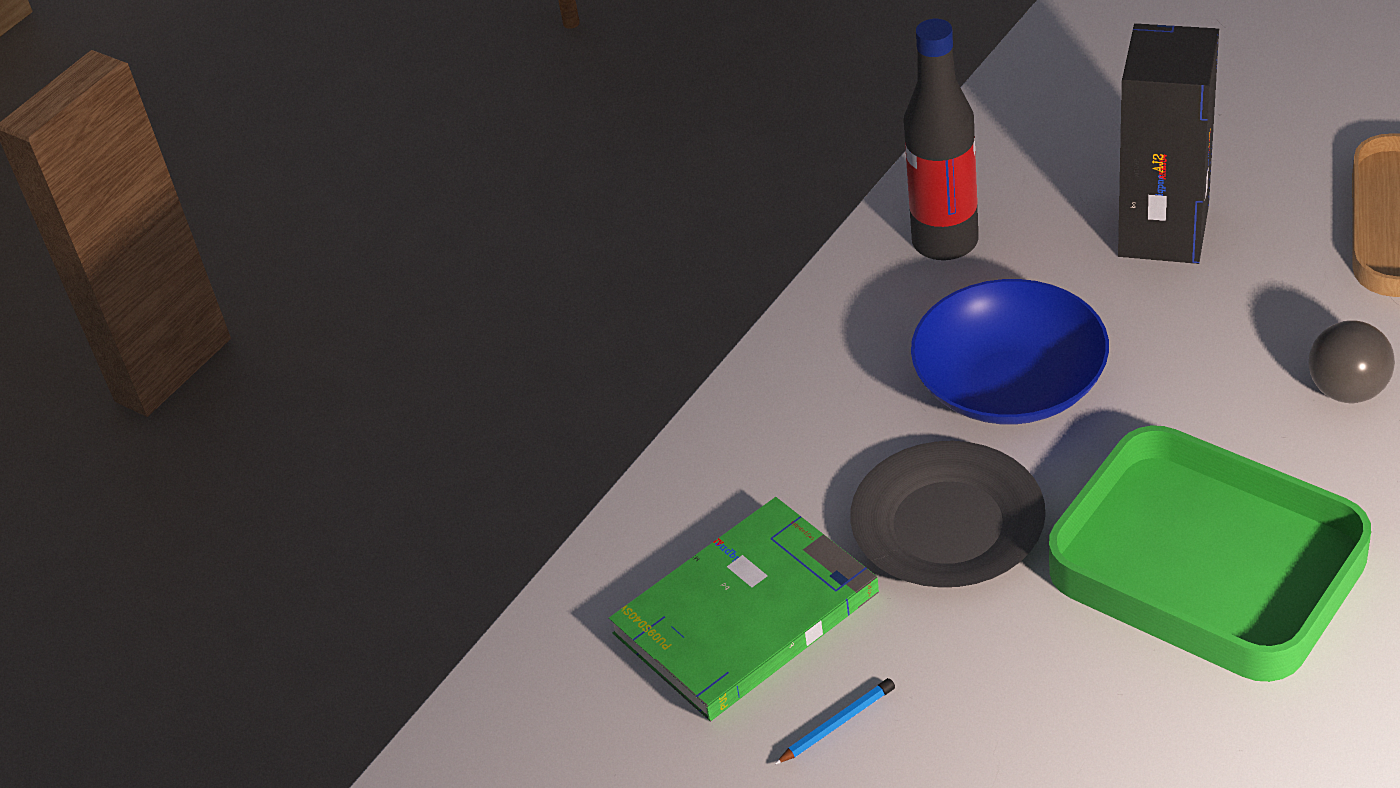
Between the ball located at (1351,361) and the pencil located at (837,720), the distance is 0.51 m.
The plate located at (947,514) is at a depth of 1.76 m.
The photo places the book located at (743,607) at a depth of 1.70 m.
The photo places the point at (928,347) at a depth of 1.87 m.
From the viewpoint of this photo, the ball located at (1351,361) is 1.76 m away.
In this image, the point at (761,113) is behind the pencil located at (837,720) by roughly 1.84 m.
